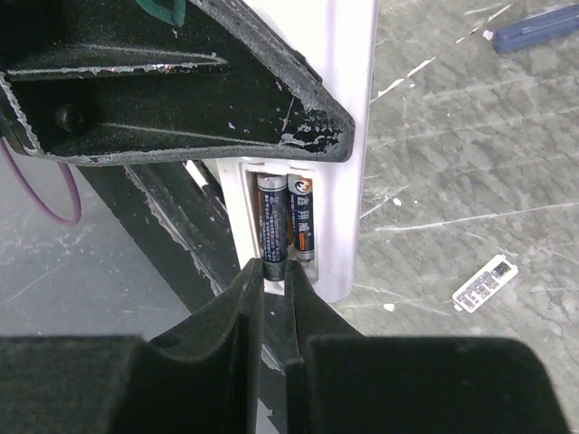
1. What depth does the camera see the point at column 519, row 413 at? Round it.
0.03 m
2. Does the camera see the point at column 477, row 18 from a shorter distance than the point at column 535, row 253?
yes
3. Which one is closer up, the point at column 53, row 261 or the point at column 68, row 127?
the point at column 68, row 127
